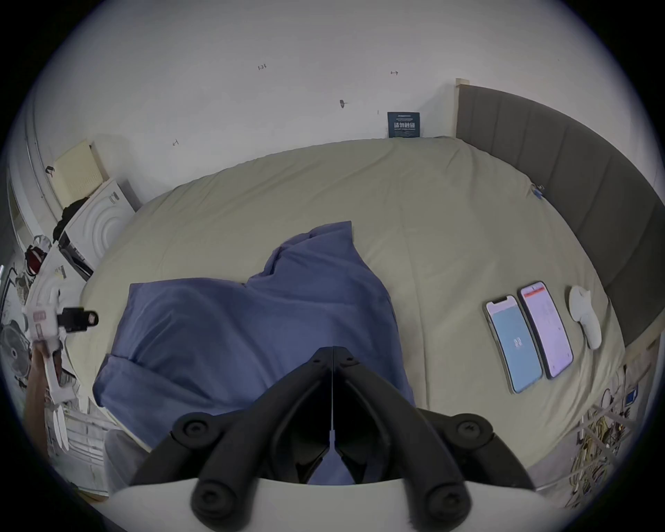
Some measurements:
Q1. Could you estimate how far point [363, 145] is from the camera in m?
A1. 0.668

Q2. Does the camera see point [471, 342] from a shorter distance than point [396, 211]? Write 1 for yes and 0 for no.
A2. 1

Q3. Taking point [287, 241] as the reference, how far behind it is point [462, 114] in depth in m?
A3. 0.214

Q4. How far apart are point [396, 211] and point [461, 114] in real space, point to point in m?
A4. 0.743

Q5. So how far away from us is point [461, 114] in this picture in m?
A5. 0.575

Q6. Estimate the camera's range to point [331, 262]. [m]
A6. 0.288

